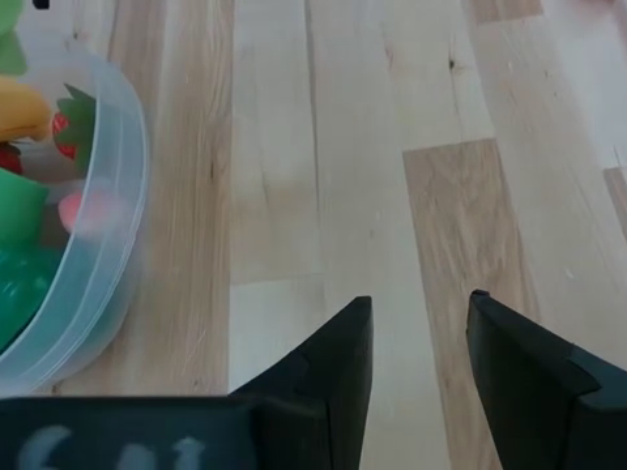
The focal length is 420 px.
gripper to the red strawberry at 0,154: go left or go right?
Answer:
left
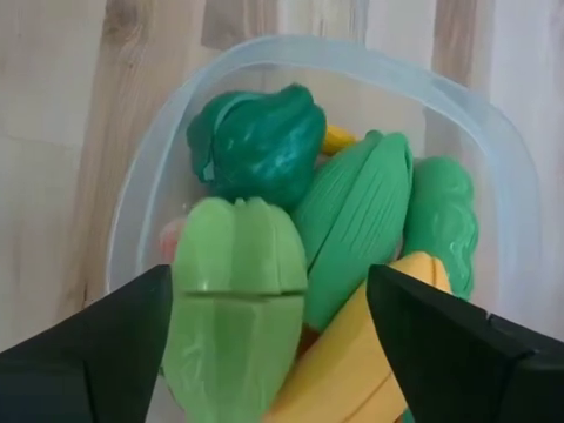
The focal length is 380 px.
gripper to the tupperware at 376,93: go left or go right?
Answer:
right
